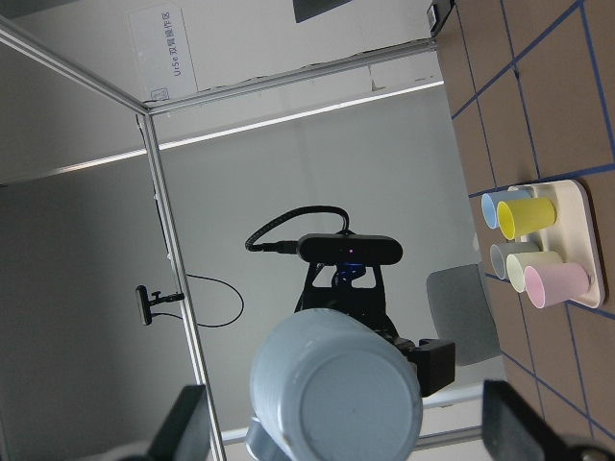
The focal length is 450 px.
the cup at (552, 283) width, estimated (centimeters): 6.5
